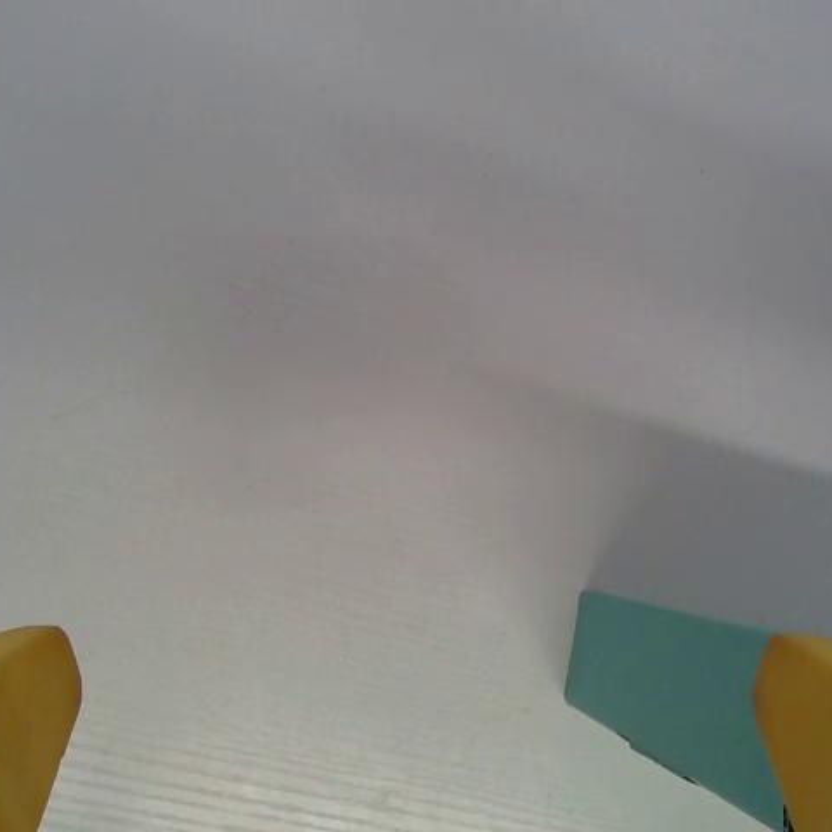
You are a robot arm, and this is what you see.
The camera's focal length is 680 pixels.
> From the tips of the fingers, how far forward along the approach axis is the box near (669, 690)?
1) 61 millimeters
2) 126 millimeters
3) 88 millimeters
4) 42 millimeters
1)
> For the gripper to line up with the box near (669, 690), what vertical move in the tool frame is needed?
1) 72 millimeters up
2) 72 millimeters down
2)
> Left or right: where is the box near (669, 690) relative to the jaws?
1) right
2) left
1)
